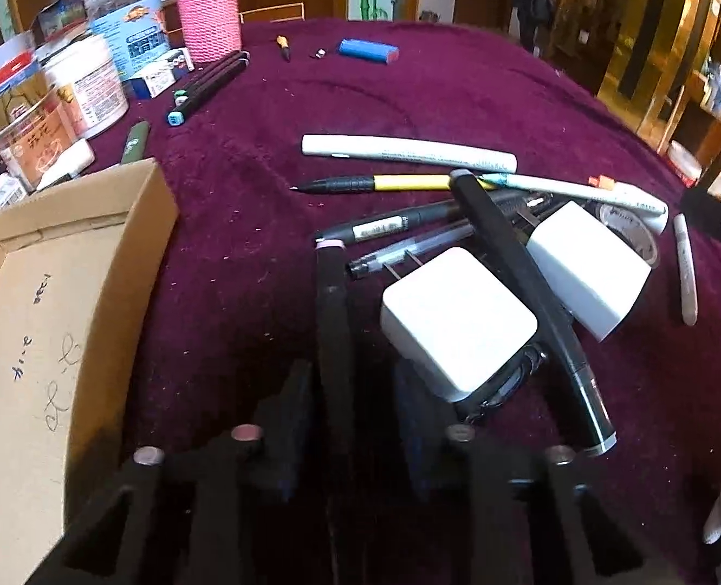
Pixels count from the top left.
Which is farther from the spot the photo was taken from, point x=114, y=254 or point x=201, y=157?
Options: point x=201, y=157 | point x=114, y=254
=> point x=201, y=157
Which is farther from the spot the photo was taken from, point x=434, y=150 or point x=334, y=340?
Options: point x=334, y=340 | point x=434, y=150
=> point x=434, y=150
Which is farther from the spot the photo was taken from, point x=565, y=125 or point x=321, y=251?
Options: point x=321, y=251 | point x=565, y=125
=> point x=565, y=125
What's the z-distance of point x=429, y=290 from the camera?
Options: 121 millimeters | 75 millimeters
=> 121 millimeters
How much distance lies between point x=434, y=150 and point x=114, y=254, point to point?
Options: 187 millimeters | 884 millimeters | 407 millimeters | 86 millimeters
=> 187 millimeters
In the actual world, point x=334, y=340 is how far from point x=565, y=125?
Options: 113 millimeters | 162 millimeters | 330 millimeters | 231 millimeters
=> 330 millimeters
